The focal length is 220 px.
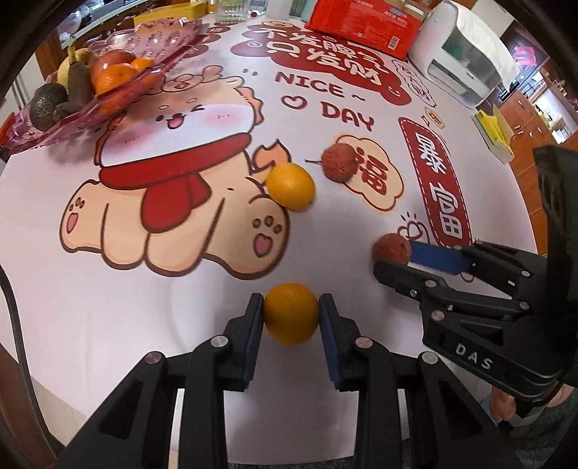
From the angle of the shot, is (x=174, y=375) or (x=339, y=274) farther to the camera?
(x=339, y=274)

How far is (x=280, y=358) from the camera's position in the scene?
133 millimetres

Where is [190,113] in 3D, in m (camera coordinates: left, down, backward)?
(0.098, -0.132, -0.181)

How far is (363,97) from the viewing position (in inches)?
9.85

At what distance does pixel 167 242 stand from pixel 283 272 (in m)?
0.09

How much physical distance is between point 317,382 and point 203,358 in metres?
0.10

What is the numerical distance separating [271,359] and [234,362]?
7.1cm

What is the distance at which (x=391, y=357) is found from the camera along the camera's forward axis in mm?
64

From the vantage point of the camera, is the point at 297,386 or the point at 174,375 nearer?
the point at 174,375

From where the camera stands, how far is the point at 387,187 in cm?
19.9

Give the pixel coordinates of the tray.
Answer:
(119, 90)

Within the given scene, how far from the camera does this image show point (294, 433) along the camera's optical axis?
0.379ft

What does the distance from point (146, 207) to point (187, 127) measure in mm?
90

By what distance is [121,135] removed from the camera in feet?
0.52

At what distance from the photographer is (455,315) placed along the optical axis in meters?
0.08

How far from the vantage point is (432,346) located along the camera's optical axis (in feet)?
0.25

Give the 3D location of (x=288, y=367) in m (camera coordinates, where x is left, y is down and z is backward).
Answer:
(0.000, 0.081, -0.132)
